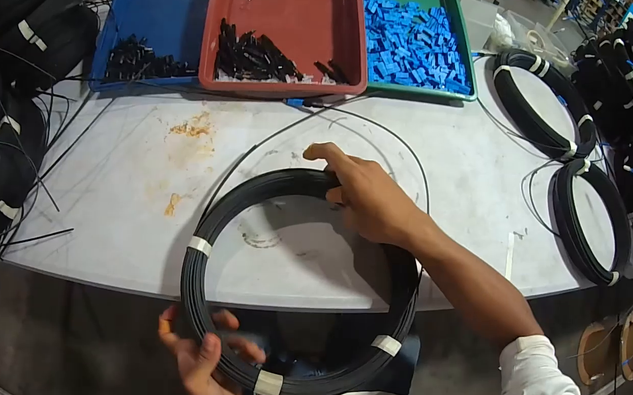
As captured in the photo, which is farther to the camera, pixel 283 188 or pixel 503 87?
pixel 503 87

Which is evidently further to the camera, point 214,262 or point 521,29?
point 521,29

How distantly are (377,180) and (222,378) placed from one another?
10.86 inches

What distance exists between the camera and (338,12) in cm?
51.5

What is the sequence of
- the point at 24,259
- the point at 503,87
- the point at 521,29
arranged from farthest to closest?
the point at 521,29
the point at 503,87
the point at 24,259

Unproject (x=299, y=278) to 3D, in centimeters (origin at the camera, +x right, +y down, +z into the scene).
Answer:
(-1.9, 9.6, 36.1)

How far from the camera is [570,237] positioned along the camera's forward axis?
1.320ft

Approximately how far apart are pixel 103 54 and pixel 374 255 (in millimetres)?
580

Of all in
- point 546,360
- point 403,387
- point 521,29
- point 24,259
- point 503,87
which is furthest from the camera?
point 521,29

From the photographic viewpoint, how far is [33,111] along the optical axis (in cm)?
38.0

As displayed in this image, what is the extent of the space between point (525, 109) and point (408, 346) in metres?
0.51

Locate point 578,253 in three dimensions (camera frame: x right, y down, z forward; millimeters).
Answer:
(455, 94, 392)

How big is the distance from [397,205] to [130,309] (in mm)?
1043

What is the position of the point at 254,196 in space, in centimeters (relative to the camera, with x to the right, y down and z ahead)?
(-7.1, -0.1, 35.5)

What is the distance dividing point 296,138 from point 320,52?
182mm

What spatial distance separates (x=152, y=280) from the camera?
33.5cm

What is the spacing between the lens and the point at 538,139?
517mm

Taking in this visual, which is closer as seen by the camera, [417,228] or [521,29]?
[417,228]

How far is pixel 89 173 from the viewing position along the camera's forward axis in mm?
385

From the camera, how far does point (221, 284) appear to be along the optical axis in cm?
34.6

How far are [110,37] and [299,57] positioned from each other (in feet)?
1.23

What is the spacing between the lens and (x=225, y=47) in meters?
0.47

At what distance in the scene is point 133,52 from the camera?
1.518ft
